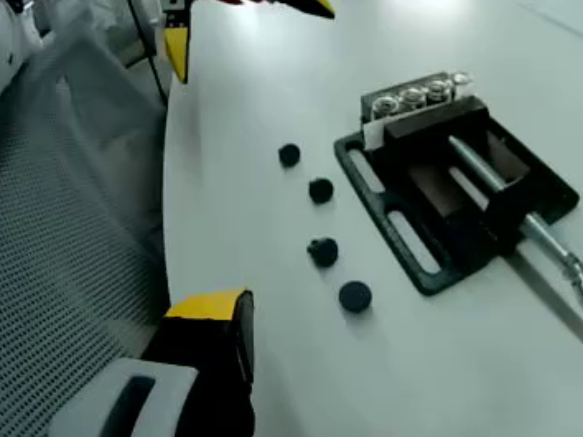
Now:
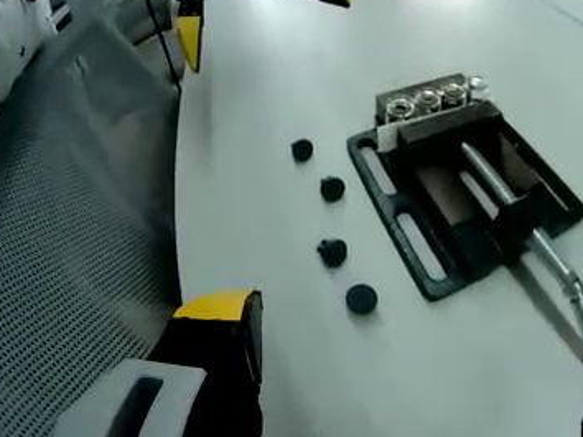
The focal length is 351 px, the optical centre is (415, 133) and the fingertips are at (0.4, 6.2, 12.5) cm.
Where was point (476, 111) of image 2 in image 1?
[462, 105]
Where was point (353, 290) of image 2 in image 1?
[346, 288]
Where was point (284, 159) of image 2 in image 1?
[271, 164]
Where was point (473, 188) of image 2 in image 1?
[463, 183]
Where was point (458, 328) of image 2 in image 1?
[455, 322]
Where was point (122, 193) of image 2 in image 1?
[113, 211]
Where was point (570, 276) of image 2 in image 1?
[569, 257]
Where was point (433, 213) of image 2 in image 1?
[425, 208]
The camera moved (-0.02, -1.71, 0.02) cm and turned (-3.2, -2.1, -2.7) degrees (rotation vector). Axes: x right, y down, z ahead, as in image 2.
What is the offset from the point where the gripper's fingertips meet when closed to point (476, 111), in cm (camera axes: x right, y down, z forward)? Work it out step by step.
Same point in image 1: (462, 105)
Lens distortion: small
Without the rotation = (462, 105) rotated by (3.2, 2.1, 2.7) degrees = (477, 88)
Parallax in y = 88 - 111 = -23 px
Pixels from centre = 88 - 133 = -45 px
Depth = (focal length * move down - pixels from centre * move ahead) / parallax = (351 * (-1.71) - (-45) * 0.02) / (-23) = (-600.21 - (-0.9)) / (-23) = -599.31 / (-23) = 26.1 cm
Right of the camera = (x - centre x) * depth / focal length = (476 - 415) * 26.1 / 351 = 4.5 cm
Down from the camera = (y - centre y) * depth / focal length = (111 - 133) * 26.1 / 351 = -1.6 cm
From the fingertips = (right, down, depth) - fingertips = (4.5, -1.6, 26.1) - (0.4, 6.2, 12.5) = (4.1, -7.8, 13.6) cm
Between the fingers? no
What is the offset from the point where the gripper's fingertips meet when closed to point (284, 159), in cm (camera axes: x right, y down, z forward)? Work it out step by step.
Same point in image 1: (271, 164)
Lens distortion: small
Without the rotation = (271, 164) rotated by (3.2, 2.1, 2.7) degrees = (285, 138)
Parallax in y = 138 - 159 = -21 px
Pixels from centre = 138 - 133 = 5 px
Depth = (focal length * move down - pixels from centre * move ahead) / parallax = (351 * (-1.71) - 5 * 0.02) / (-21) = (-600.21 - 0.1) / (-21) = -600.31 / (-21) = 28.6 cm
Right of the camera ~ -11.3 cm
Down from the camera ~ 2.2 cm
From the fingertips = (right, down, depth) - fingertips = (-11.3, 2.2, 28.6) - (0.4, 6.2, 12.5) = (-11.7, -4.0, 16.1) cm
Between the fingers? no
